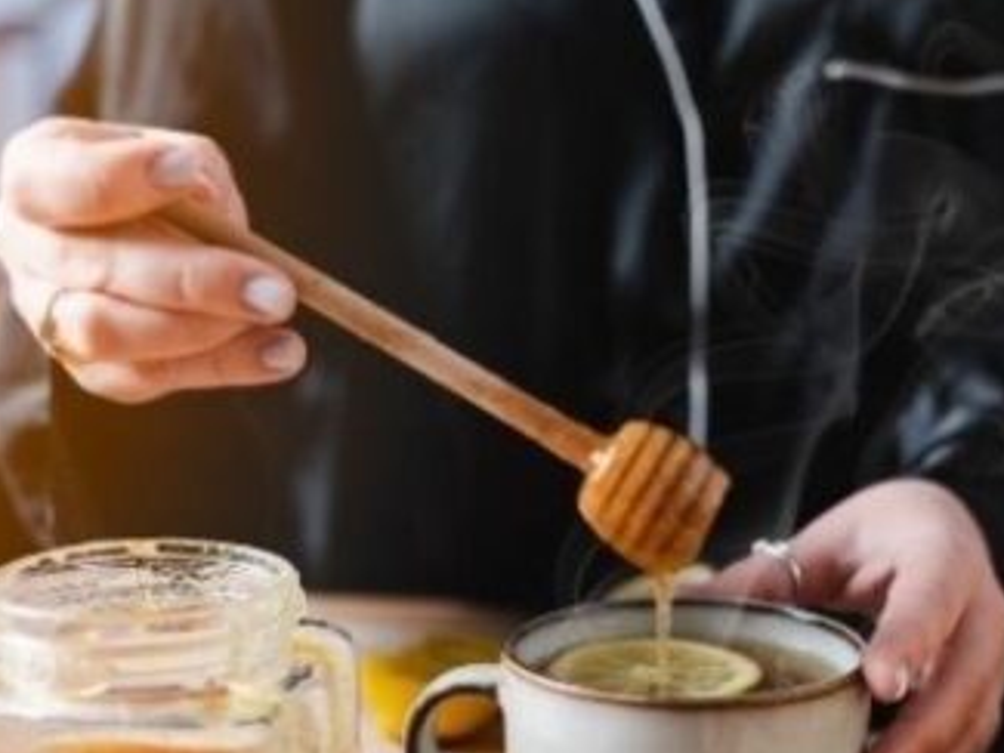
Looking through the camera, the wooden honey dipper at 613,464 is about 87.5 centimetres away.
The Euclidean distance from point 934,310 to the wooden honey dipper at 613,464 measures 39.7 centimetres.
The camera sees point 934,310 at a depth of 125.2 centimetres.
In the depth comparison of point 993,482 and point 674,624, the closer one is point 674,624.
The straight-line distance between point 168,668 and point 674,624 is 14.3 centimetres.
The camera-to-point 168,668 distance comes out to 85.0 centimetres.
